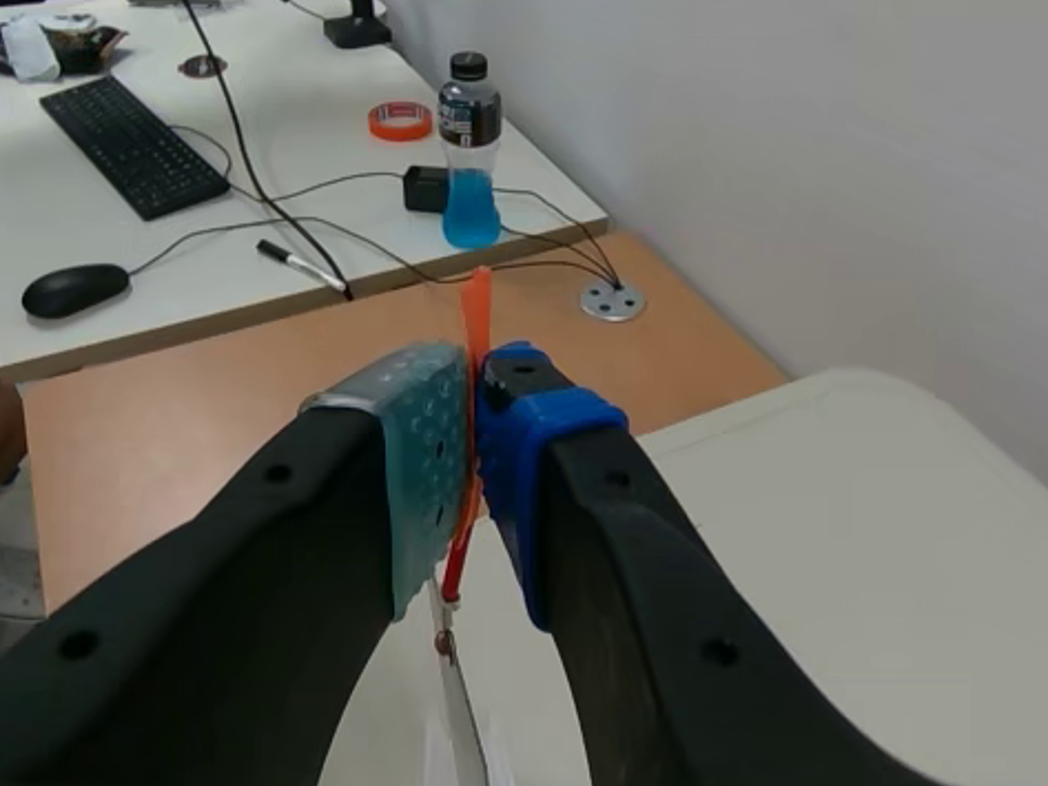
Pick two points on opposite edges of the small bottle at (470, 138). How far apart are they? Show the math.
Real size ≈ 22.4 cm
Edge pixels: (470, 54), (470, 246)
Apparent size = 246 - 54 = 192 px
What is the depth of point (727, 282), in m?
0.948
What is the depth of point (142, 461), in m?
0.766
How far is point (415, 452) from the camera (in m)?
0.110
